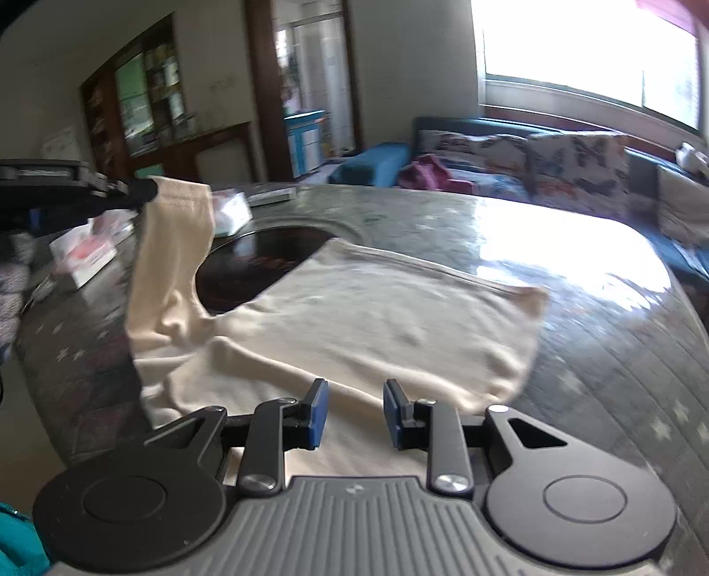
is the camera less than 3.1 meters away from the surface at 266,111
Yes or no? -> Yes.
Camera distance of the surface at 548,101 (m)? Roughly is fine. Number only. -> 1.81
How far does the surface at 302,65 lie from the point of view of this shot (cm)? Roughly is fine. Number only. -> 335
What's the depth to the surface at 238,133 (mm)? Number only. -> 2196
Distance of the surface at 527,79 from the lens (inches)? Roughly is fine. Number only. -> 74
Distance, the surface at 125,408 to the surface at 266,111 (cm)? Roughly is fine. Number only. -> 256
